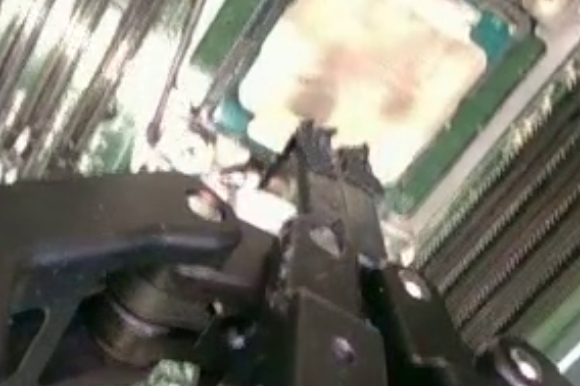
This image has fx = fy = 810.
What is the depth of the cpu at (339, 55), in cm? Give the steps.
Real size: about 4.3 cm
Edge pixels: (283, 15), (440, 128)
Size in pixels = sqrt((440 - 283)^2 + (128 - 15)^2) = 193 px
Distance = focal length * real size / size in pixels = 810 * 4.3 / 193 = 18.0 cm
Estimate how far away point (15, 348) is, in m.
0.094
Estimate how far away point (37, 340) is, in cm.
9.6
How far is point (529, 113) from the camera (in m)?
0.186
